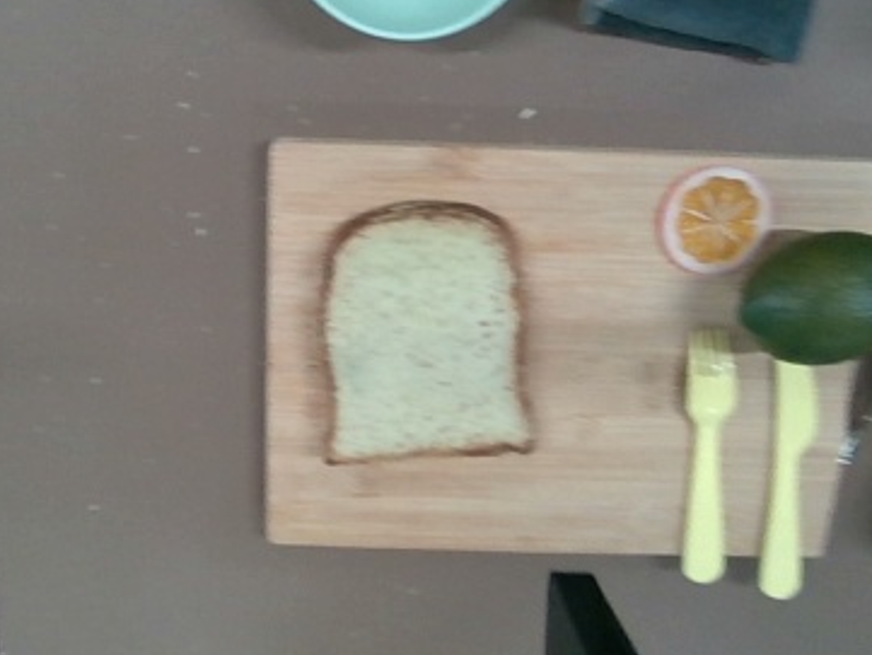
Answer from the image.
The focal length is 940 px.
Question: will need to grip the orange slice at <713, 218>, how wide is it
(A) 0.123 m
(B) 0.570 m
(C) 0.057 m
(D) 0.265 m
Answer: C

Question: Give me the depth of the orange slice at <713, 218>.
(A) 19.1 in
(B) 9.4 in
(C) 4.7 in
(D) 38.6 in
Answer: A

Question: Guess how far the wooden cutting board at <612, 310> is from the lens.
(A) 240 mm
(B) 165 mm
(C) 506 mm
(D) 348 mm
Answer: C

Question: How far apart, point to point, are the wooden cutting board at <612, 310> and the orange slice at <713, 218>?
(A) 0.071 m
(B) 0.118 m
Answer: A

